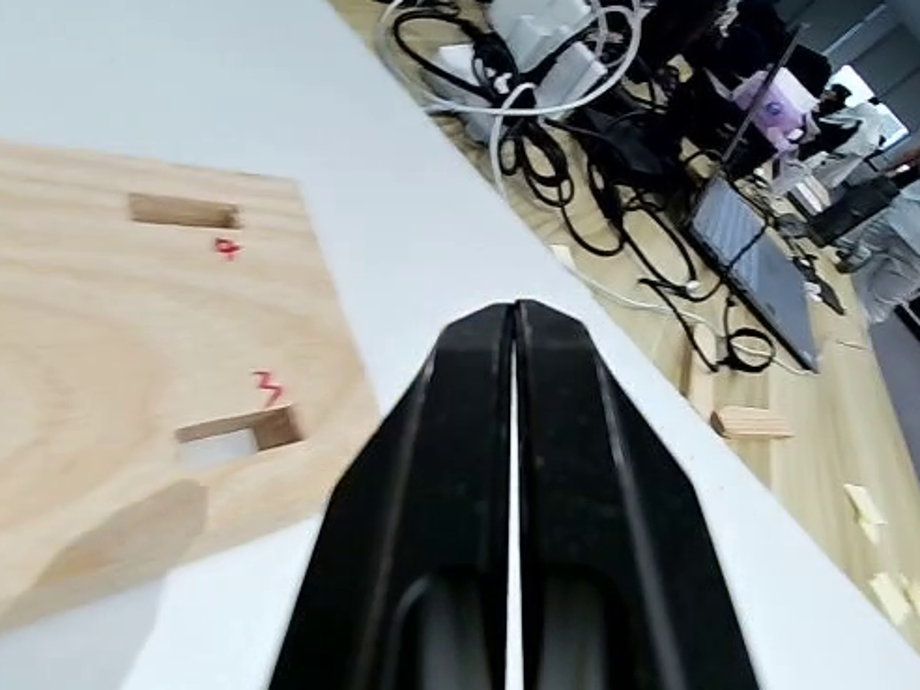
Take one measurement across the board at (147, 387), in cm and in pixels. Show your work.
True size ≈ 13.9 cm
Endpoints: (147, 161), (147, 578)
Size in the image = 578 − 161 = 417 px
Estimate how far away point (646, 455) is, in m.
0.065
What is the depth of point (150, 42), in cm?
27.7
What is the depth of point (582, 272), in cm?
45.5
